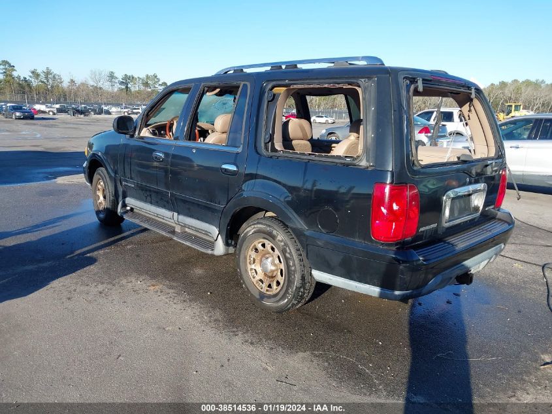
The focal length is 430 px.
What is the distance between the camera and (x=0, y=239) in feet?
17.7

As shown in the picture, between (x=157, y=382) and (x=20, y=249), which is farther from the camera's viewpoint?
(x=20, y=249)

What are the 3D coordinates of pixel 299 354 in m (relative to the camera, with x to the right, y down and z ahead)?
(0.17, 1.09, 3.15)

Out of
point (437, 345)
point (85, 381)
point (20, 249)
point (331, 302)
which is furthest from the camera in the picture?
point (20, 249)

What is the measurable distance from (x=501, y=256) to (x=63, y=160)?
41.1ft

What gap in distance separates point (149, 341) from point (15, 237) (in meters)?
3.34

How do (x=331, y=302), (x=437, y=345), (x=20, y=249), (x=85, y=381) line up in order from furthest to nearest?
(x=20, y=249), (x=331, y=302), (x=437, y=345), (x=85, y=381)

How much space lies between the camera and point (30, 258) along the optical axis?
4777 millimetres

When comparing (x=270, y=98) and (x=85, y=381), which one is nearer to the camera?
(x=85, y=381)

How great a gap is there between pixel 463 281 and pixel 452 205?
76 cm

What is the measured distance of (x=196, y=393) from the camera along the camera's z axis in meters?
2.68

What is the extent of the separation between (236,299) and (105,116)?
63.3 m

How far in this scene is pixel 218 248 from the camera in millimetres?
4086

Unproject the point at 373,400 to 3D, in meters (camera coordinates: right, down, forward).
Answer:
(0.61, 1.21, 2.67)

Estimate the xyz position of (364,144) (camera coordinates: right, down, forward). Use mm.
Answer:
(625, -441, 2992)

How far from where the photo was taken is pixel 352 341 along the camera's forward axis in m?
3.35

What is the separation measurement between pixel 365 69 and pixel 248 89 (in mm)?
1215

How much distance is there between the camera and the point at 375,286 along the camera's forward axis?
2.99 meters

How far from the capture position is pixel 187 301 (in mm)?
3932

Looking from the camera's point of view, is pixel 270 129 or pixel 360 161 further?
pixel 270 129

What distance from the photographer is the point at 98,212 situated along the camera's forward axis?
20.0 feet

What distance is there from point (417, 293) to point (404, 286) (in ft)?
0.54

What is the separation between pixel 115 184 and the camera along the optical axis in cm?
556
